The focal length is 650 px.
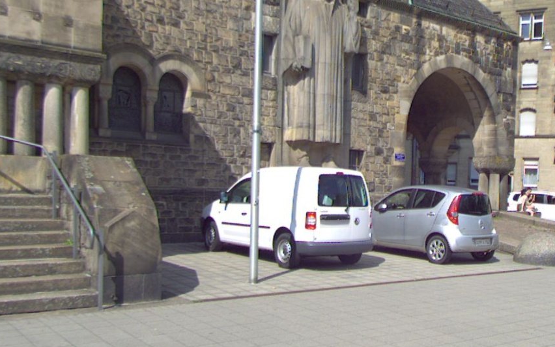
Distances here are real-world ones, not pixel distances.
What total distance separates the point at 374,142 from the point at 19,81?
10727mm

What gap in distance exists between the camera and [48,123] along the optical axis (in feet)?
34.6

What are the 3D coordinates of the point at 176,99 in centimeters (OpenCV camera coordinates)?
(-235, -167, 1594)

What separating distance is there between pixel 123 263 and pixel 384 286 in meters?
4.00

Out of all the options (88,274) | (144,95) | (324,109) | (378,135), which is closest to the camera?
(88,274)

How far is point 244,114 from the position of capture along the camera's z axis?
16.5 metres

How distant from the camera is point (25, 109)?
10369mm

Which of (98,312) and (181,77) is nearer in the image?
(98,312)

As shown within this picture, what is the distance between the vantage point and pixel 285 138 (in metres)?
17.1

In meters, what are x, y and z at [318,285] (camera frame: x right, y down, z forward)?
(0.64, 1.67, 9.92)

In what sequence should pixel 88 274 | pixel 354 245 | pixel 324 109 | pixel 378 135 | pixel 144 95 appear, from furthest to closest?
pixel 378 135
pixel 324 109
pixel 144 95
pixel 354 245
pixel 88 274

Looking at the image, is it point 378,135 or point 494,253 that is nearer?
point 494,253

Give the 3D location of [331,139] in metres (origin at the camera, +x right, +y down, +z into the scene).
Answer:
(1.48, -0.86, 17.29)

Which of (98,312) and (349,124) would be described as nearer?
(98,312)

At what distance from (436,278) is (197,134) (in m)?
7.24

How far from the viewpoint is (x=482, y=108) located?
22176 millimetres

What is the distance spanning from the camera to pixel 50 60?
10433mm

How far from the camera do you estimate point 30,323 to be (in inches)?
281

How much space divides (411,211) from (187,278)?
561 centimetres

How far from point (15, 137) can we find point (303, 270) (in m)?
4.92

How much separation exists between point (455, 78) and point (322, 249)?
41.6ft

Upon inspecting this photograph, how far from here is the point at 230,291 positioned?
30.4 ft

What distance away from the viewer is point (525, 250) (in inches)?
539
